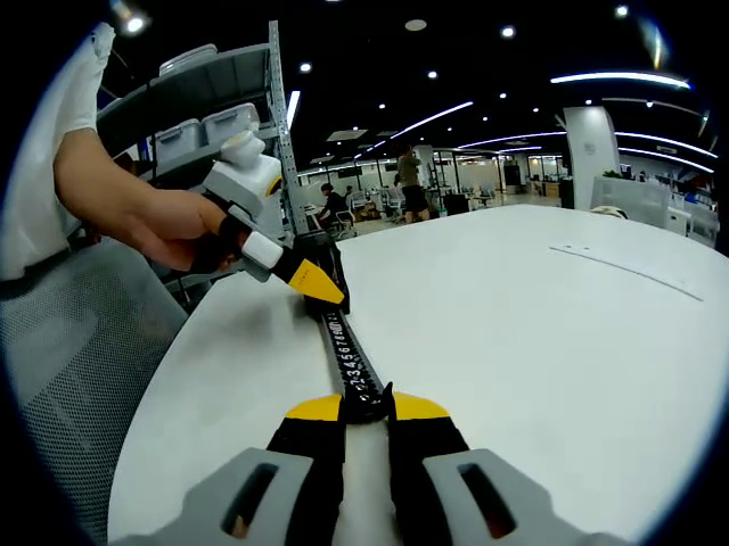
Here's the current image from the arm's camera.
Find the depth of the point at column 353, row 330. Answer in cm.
Somewhere near 21.5 cm.

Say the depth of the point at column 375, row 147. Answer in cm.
It's roughly 531.9 cm from the lens.

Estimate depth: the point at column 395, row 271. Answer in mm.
It's about 342 mm away.

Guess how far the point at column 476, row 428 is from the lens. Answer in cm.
Roughly 9.8 cm.

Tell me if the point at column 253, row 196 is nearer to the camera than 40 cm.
Yes

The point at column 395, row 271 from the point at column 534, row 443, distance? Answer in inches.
I get 11.2 in.

